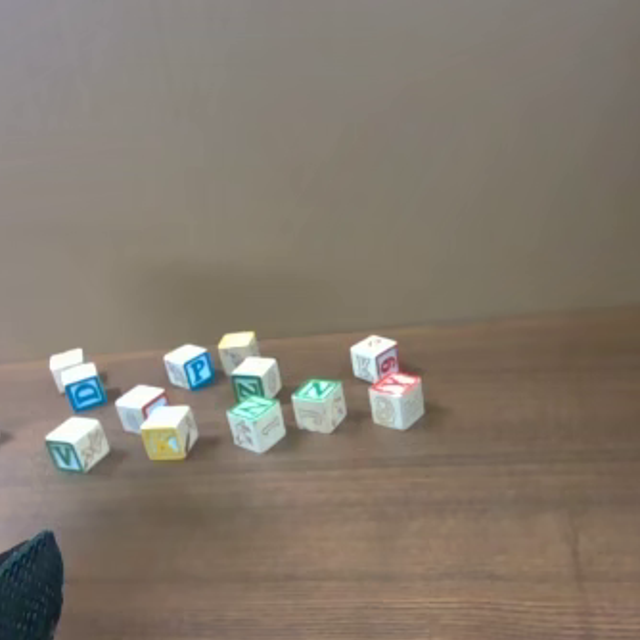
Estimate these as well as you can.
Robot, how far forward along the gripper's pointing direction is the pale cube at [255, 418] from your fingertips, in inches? 12.6 inches
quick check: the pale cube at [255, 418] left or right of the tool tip Left
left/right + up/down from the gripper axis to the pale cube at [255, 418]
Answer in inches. Left 3.2 inches, then down 6.7 inches
